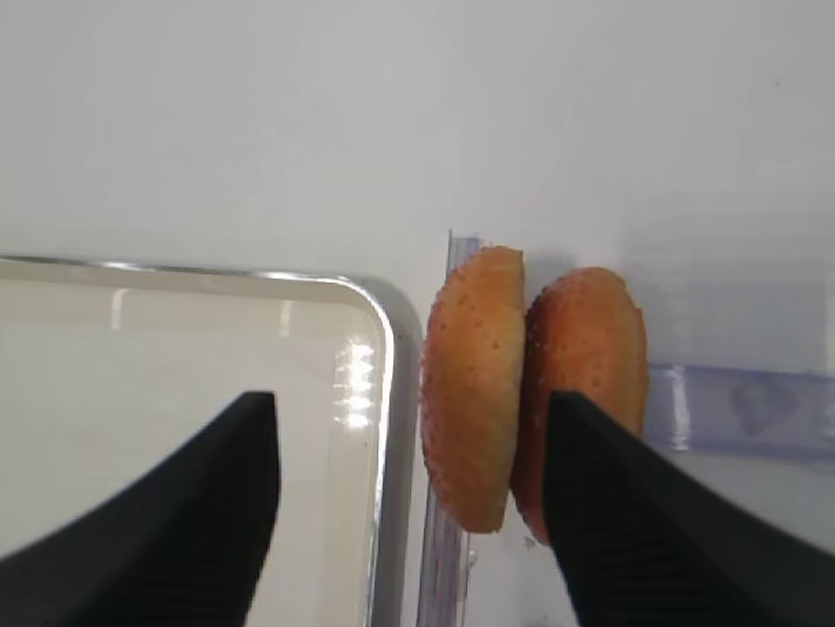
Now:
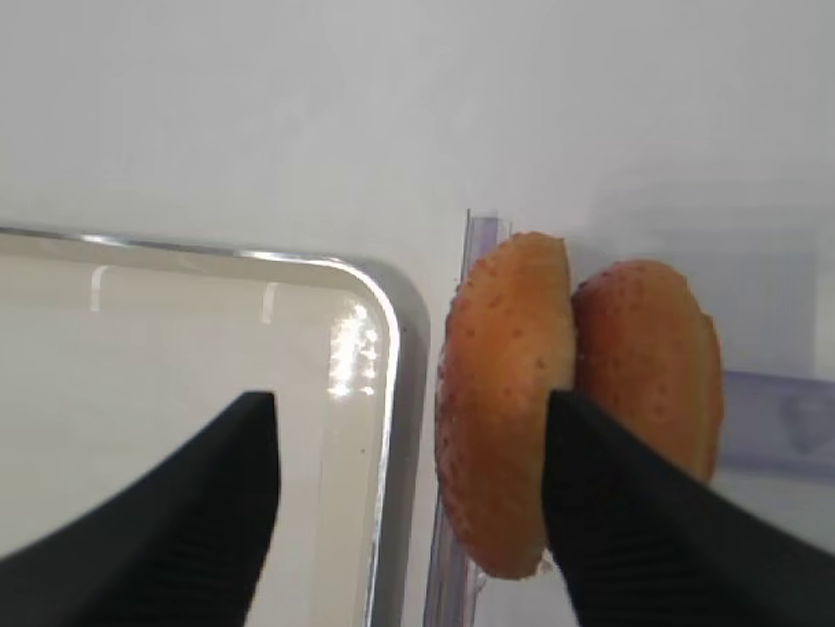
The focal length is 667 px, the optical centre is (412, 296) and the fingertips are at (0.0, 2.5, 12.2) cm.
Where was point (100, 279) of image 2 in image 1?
[121, 300]
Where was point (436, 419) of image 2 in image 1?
[420, 401]
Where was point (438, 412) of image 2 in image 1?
[420, 394]
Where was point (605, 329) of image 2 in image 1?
[556, 322]
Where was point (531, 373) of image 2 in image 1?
[488, 353]
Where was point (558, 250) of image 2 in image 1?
[516, 259]
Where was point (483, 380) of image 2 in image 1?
[452, 362]
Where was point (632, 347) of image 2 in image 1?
[576, 335]
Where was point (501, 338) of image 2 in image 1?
[466, 328]
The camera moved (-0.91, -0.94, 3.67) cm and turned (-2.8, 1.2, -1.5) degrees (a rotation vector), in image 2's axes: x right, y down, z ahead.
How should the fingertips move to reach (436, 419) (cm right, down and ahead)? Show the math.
In image 1: (420, 401)
Lens distortion: small
With the camera's turn undone = (420, 401) rotated by (2.8, -1.2, 1.5) degrees = (404, 368)
Parallax in y = 368 - 419 = -51 px
Pixels from centre = 368 - 296 = 72 px
Depth = (focal length * move down - pixels from centre * move ahead) / parallax = (667 * (-0.94) - 72 * 3.67) / (-51) = (-626.98 - 264.24) / (-51) = -891.22 / (-51) = 17.5 cm
Right of the camera = (x - centre x) * depth / focal length = (436 - 412) * 17.5 / 667 = 0.6 cm
Down from the camera = (y - centre y) * depth / focal length = (419 - 296) * 17.5 / 667 = 3.2 cm
Offset = (right, down, depth) - fingertips = (0.6, 3.2, 17.5) - (0.0, 2.5, 12.2) = (0.6, 0.7, 5.3) cm
Would closing now pinch that exact spot? no
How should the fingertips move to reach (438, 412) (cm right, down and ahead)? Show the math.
In image 1: (420, 394)
Lens distortion: small
With the camera's turn undone = (420, 394) rotated by (2.8, -1.2, 1.5) degrees = (404, 361)
Parallax in y = 361 - 412 = -51 px
Pixels from centre = 361 - 296 = 65 px
Depth = (focal length * move down - pixels from centre * move ahead) / parallax = (667 * (-0.94) - 65 * 3.67) / (-51) = (-626.98 - 238.55) / (-51) = -865.53 / (-51) = 17.0 cm
Right of the camera = (x - centre x) * depth / focal length = (438 - 412) * 17.0 / 667 = 0.7 cm
Down from the camera = (y - centre y) * depth / focal length = (412 - 296) * 17.0 / 667 = 3.0 cm
Offset = (right, down, depth) - fingertips = (0.7, 3.0, 17.0) - (0.0, 2.5, 12.2) = (0.7, 0.5, 4.8) cm
Would closing now pinch that exact spot? no
